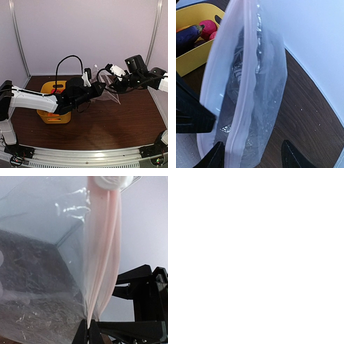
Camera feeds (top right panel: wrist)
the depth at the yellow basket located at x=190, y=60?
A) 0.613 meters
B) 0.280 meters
B
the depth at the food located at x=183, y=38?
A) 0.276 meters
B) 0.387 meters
A
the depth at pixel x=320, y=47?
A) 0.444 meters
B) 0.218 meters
A
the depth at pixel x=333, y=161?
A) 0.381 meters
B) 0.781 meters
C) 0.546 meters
A
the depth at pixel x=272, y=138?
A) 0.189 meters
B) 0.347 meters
B
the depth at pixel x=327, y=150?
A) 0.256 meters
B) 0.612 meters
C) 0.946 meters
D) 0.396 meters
D
